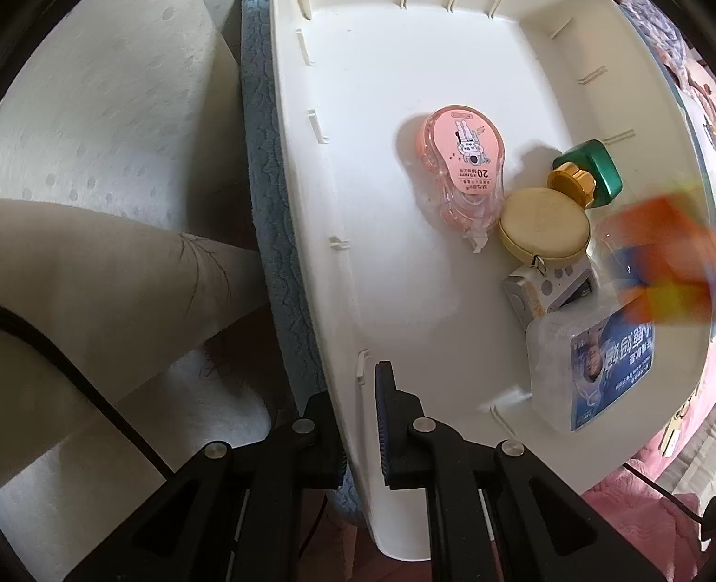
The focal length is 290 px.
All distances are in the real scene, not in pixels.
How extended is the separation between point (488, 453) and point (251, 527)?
2.63 inches

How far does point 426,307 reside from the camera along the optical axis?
0.17 meters

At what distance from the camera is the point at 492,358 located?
6.52 inches

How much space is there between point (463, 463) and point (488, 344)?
120 millimetres

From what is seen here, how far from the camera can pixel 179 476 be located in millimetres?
53

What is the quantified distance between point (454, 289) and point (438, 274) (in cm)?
1.4

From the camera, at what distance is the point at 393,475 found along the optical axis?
0.213ft

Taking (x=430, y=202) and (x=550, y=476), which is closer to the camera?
(x=550, y=476)

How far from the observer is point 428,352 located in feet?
0.55

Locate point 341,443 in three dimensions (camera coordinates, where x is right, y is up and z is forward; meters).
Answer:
(-0.005, -0.047, 0.080)

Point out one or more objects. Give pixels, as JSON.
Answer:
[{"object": "small white box", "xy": [548, 288]}, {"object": "gold cap", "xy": [572, 183]}, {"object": "white bin", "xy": [371, 219]}, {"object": "blue label", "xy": [589, 367]}, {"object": "pink correction tape", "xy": [455, 168]}, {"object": "round yellow tape measure", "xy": [543, 221]}]

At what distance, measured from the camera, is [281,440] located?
0.236 ft

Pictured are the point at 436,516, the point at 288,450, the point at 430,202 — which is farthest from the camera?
the point at 430,202

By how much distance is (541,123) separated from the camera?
0.505 feet

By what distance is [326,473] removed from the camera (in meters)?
0.07

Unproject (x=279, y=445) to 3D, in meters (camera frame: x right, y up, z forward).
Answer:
(-0.022, -0.043, 0.070)

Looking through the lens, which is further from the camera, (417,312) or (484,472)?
(417,312)

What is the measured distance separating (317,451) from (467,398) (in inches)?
4.99
